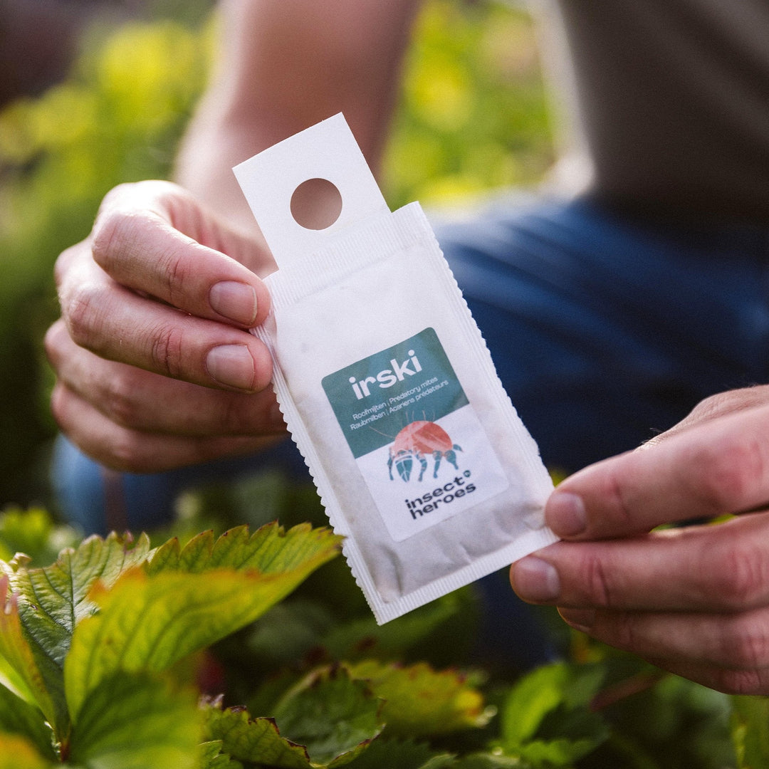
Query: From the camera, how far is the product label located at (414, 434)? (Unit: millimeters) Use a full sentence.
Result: The product label located at (414, 434) is at a depth of 317 mm.
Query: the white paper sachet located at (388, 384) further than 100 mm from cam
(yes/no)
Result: Yes
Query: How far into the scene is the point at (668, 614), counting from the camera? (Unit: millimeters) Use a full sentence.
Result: In this image, the depth of the point at (668, 614) is roughly 300 mm.
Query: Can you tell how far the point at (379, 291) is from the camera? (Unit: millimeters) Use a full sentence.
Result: The distance from the camera to the point at (379, 291) is 321 mm.
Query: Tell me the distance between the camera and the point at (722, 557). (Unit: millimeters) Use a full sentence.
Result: Measured from the camera, the point at (722, 557) is 285 mm away.
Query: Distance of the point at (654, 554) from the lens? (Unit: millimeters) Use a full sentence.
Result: The point at (654, 554) sits 291 mm from the camera.
